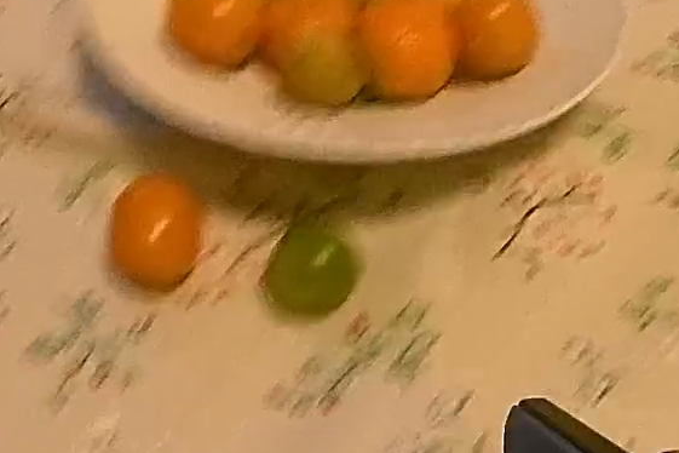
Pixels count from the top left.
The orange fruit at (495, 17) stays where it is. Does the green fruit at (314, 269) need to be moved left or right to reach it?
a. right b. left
a
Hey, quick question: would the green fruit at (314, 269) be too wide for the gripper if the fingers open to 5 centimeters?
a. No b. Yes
a
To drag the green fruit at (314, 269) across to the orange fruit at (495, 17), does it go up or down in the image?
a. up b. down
a
